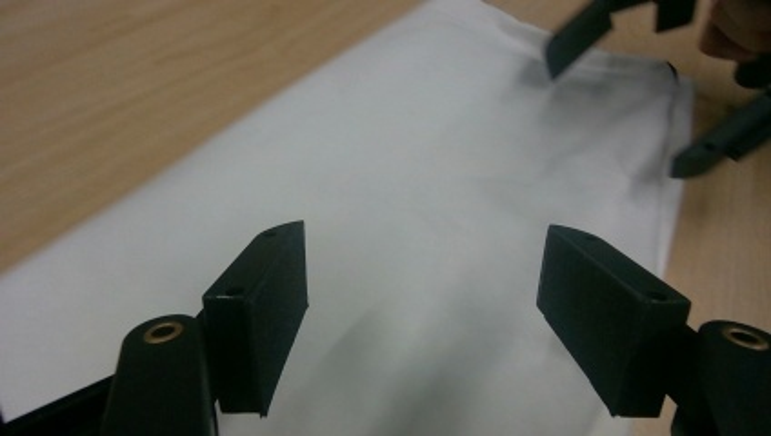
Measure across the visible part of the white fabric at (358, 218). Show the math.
True span ≈ 25.6 cm
Edges: (93, 218), (673, 218)
Apparent span = 673 - 93 = 580 px
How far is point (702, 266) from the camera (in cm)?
17.1
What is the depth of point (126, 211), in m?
0.16
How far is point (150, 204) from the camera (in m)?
0.16
